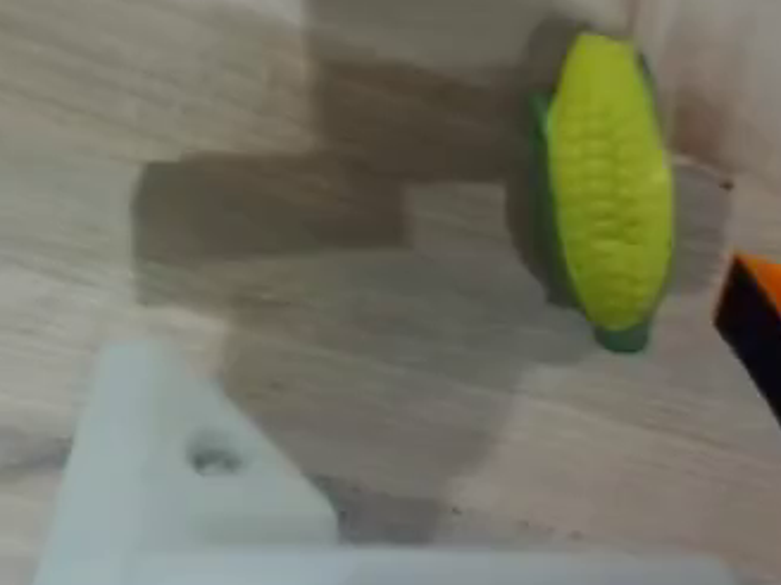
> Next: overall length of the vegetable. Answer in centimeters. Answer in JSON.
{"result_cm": 9.3}
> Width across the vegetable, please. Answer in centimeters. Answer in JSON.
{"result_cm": 3.4}
